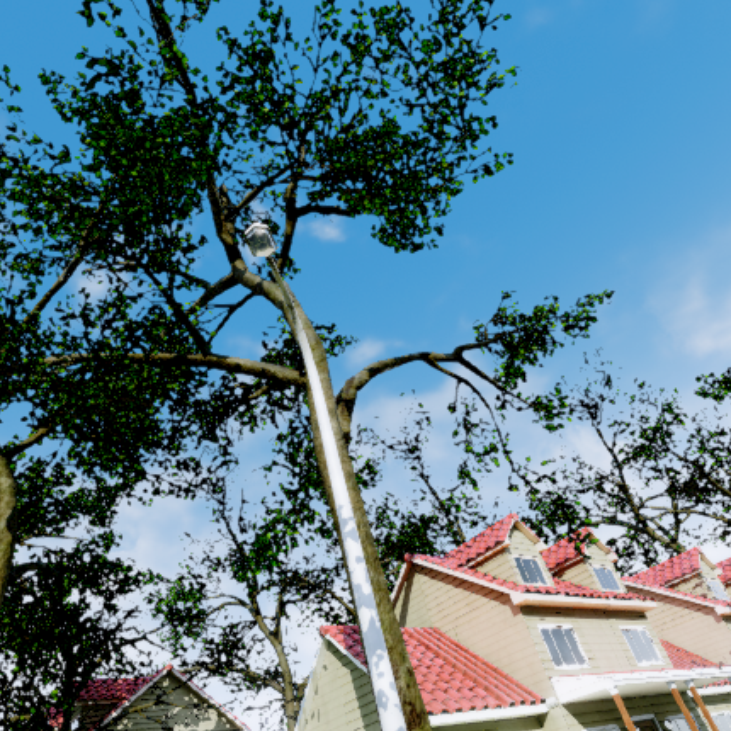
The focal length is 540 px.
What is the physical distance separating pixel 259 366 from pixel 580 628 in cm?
1463

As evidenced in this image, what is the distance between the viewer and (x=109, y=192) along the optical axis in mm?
15181

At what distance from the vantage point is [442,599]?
21.1m

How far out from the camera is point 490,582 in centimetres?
1936

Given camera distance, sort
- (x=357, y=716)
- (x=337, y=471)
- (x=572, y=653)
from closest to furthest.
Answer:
(x=337, y=471), (x=357, y=716), (x=572, y=653)

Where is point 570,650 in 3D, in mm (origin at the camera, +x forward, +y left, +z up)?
(18843, -6751, -9584)

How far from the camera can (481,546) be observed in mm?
20878

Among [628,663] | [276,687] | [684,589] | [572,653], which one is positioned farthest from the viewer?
[276,687]

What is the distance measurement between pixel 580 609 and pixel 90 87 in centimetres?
2298

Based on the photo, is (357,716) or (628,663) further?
(628,663)

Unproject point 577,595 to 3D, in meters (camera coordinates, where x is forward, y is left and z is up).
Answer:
(20.35, -7.51, -8.35)

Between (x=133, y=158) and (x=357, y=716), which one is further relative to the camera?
(x=133, y=158)

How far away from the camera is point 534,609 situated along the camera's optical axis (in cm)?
1899

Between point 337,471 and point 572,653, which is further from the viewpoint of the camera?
point 572,653

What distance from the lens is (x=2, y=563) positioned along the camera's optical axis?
13.0 m

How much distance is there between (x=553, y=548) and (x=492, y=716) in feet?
35.3

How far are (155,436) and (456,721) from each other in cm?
1218

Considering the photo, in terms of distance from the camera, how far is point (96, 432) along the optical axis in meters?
18.6

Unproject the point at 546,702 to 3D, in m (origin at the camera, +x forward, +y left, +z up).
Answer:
(16.99, -5.40, -10.29)

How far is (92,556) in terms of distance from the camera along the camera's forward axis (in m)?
21.0

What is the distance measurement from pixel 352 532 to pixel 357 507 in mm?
6281

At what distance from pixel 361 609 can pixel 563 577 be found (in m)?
19.6

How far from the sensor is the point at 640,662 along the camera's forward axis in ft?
68.5
